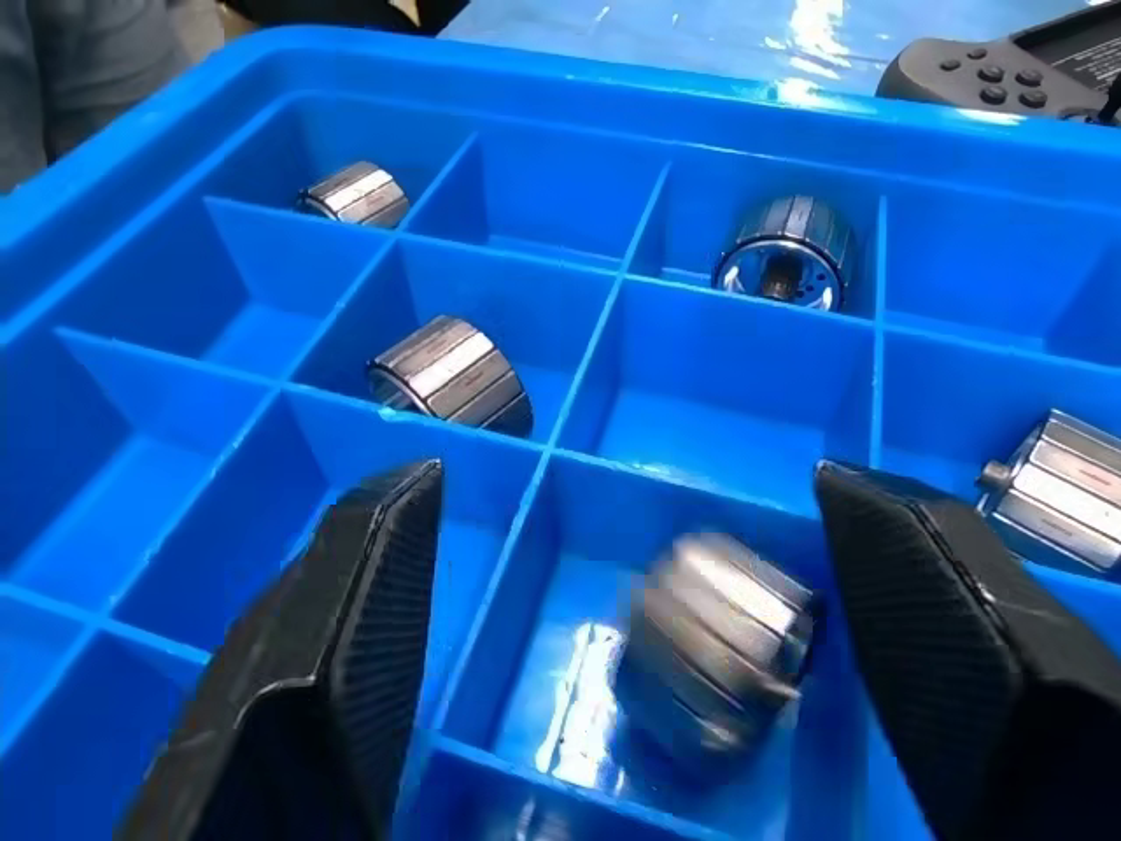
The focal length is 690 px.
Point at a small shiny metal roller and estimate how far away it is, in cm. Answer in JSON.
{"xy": [449, 375], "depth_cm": 14.1}
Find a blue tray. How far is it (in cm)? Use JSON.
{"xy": [193, 325], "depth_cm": 17.2}
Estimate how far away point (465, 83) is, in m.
0.168
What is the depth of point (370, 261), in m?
0.165
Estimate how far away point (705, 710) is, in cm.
9.8
